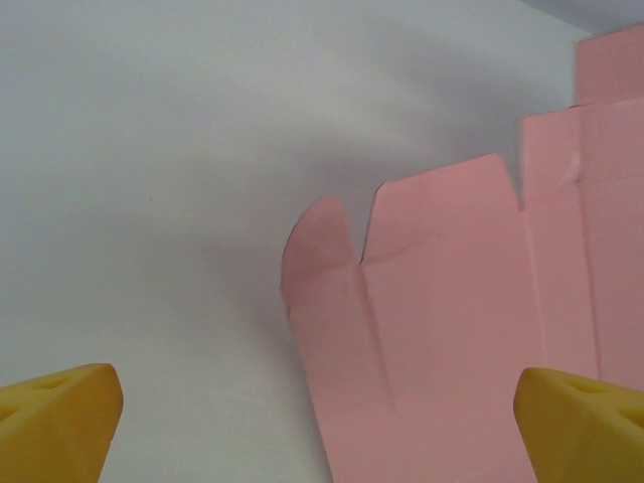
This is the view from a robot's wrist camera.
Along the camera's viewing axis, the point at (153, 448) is twenty centimetres out.
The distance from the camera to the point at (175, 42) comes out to twenty-nine centimetres.
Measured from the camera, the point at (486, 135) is thirty-six centimetres away.
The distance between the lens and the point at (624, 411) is seven centimetres.
